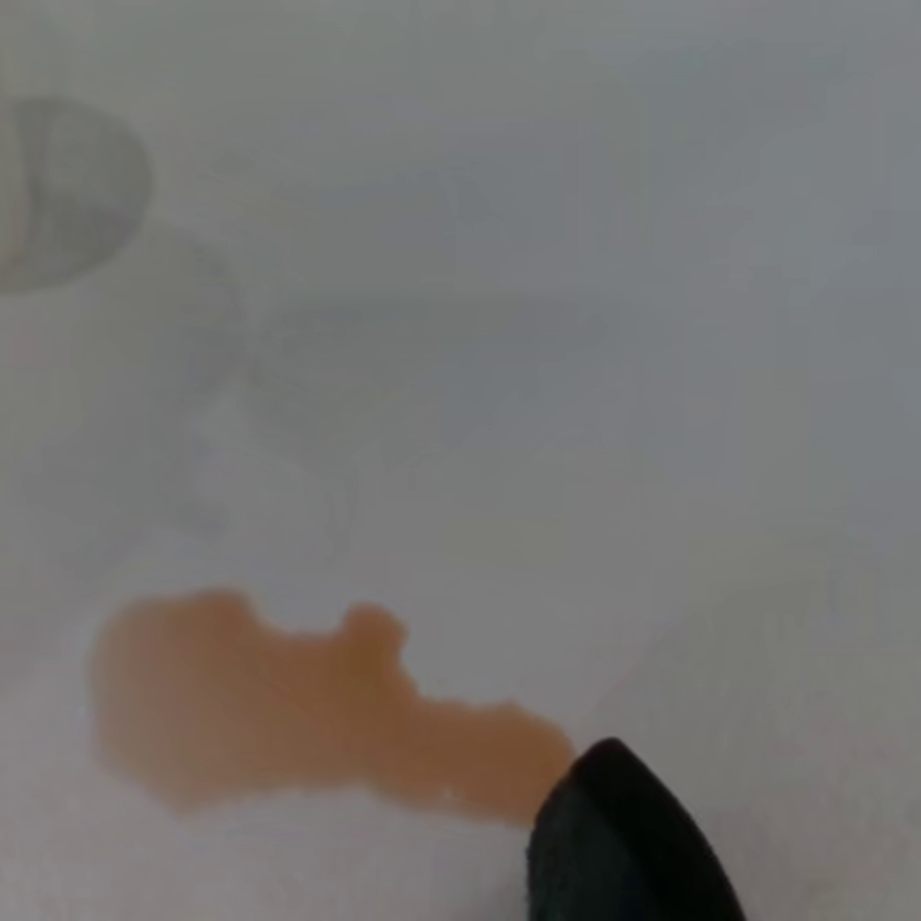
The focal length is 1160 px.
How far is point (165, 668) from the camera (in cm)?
26.0
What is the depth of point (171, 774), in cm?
24.8
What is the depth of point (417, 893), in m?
0.233
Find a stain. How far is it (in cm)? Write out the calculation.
Pixel: (223, 708)
Edges: (95, 697), (529, 712)
Span in pixels = sqrt((529 - 95)^2 + (712 - 697)^2) = 434 px
True span: about 9.5 cm
Depth = focal length * true span / span in pixels = 1160 * 9.5 / 434 = 25.4 cm
